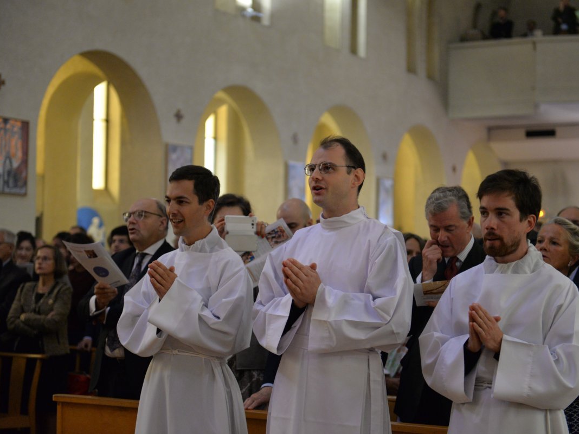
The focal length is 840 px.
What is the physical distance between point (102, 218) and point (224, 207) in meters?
11.9

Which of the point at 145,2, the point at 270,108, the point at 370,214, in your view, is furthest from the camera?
the point at 370,214

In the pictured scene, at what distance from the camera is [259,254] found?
215 inches

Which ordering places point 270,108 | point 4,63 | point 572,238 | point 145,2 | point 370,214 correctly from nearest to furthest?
point 572,238 < point 4,63 < point 145,2 < point 270,108 < point 370,214

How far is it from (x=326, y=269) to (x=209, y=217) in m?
0.83

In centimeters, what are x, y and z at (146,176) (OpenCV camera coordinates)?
(-214, -61, 1249)

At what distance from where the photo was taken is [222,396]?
387cm

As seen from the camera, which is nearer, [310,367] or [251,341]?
[310,367]

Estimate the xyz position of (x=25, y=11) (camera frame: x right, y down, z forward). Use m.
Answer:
(-3.24, -2.52, 10.29)

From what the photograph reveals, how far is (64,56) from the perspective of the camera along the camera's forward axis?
35.5ft

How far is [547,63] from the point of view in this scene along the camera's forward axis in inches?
763

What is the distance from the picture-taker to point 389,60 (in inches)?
731

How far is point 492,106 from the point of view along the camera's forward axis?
20064 mm

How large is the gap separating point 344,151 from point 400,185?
66.6 feet

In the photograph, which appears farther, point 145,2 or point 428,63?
point 428,63

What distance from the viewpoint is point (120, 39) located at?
11.7m

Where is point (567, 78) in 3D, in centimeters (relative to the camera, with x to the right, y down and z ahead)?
(642, -319, 1920)

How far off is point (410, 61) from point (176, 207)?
663 inches

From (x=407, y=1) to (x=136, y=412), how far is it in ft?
55.1

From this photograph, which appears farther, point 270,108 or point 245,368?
point 270,108

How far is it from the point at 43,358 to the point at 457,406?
4.86m

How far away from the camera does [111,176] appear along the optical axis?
56.8 ft

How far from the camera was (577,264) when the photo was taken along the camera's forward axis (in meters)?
5.33
